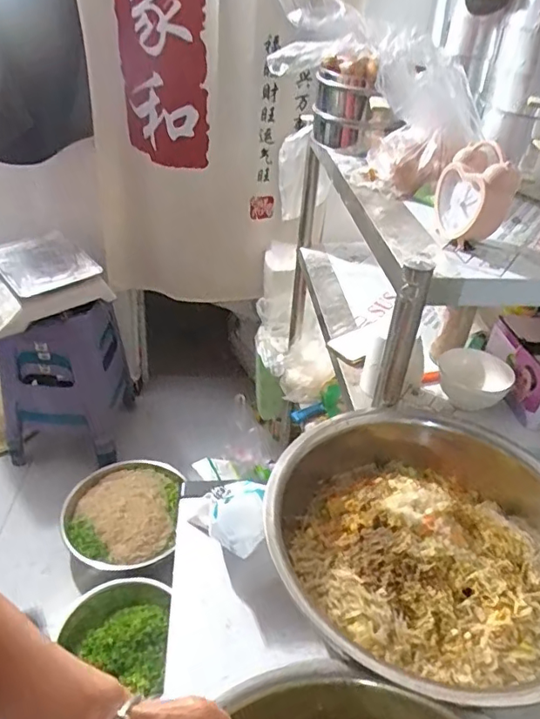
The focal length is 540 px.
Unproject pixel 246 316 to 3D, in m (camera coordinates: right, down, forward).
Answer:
(-0.092, -0.165, 2.083)

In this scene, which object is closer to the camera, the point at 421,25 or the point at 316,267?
the point at 316,267

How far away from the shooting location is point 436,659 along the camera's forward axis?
22.15 inches

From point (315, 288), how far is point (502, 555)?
77.4 cm

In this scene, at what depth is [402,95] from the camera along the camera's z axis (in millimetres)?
892

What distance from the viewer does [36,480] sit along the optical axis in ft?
6.30

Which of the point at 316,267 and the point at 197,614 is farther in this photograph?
the point at 316,267

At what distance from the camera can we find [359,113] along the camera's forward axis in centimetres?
114.3

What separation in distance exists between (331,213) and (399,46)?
982 mm

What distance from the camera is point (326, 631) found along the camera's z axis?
523 millimetres

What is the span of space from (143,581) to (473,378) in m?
1.08

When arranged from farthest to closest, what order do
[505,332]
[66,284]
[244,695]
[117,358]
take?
1. [117,358]
2. [66,284]
3. [505,332]
4. [244,695]

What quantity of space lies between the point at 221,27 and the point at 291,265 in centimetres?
81.5

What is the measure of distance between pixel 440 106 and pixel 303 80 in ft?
2.78

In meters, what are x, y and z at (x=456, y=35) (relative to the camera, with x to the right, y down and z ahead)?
(0.391, -0.679, 1.136)

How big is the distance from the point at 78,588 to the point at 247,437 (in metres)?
0.68

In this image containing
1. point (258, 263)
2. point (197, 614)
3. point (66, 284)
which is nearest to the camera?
point (197, 614)

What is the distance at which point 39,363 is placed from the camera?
5.466 ft

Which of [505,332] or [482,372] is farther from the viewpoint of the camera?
[505,332]

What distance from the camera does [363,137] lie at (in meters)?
1.15

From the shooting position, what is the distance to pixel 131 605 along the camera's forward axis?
153.6 centimetres

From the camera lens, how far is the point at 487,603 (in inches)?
23.93

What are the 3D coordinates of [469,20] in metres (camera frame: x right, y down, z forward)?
(0.408, -0.693, 1.109)
